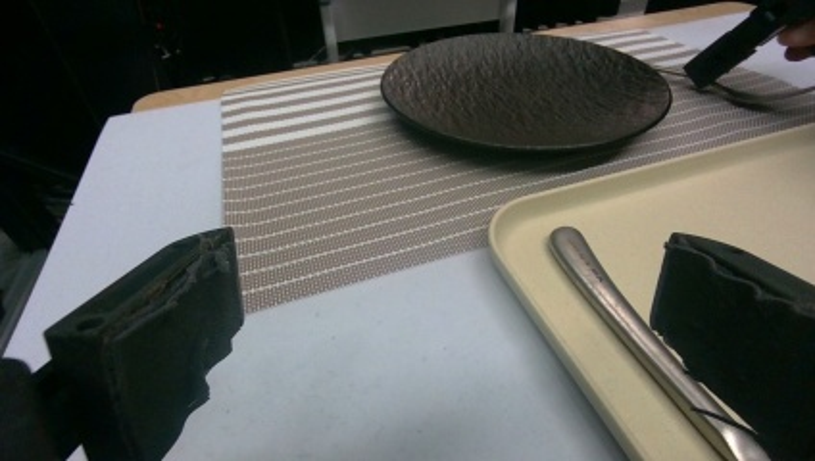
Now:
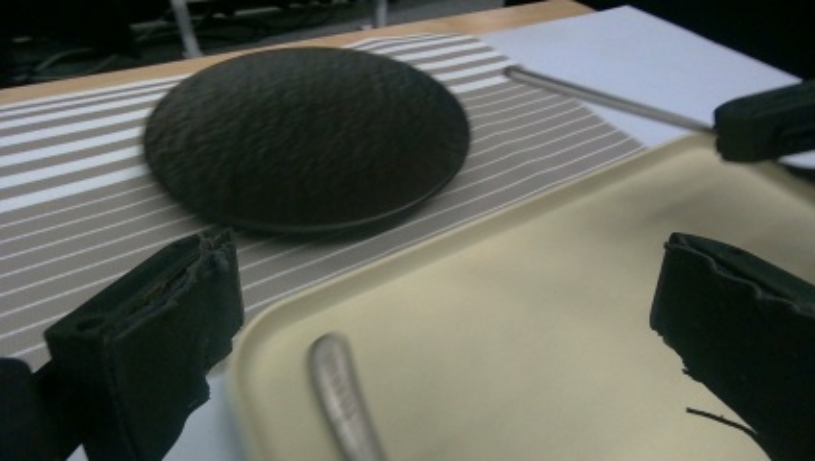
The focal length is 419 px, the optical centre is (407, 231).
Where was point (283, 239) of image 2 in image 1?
[501, 167]
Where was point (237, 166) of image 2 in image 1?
[455, 114]
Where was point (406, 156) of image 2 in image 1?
[604, 110]
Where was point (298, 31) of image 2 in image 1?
hidden
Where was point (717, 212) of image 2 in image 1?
out of view
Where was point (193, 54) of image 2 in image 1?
hidden
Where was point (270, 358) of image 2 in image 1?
[513, 241]
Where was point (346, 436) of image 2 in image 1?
[601, 293]
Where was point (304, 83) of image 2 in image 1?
[496, 61]
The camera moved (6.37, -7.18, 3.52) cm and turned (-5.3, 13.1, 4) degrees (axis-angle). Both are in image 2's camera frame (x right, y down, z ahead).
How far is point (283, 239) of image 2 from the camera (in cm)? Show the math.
Match in image 1: (501, 167)
Lens distortion: small
With the camera's turn undone = (501, 167) rotated by (5.3, -13.1, -4) degrees = (399, 125)
Parallax in x = 399 - 283 = 116 px
Pixels from centre = 399 - 407 = -8 px
Depth = (focal length * move right - pixels from centre * move ahead) / parallax = (419 * 6.37 - (-8) * 3.52) / 116 = (2669.03 - (-28.16)) / 116 = 2697.19 / 116 = 23.3 cm
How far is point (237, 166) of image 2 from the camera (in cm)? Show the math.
Match in image 1: (455, 114)
Lens distortion: small
With the camera's turn undone = (455, 114) rotated by (5.3, -13.1, -4) degrees = (349, 71)
Parallax in x = 349 - 237 = 112 px
Pixels from centre = 349 - 407 = -58 px
Depth = (focal length * move right - pixels from centre * move ahead) / parallax = (419 * 6.37 - (-58) * 3.52) / 112 = (2669.03 - (-204.16)) / 112 = 2873.19 / 112 = 25.7 cm
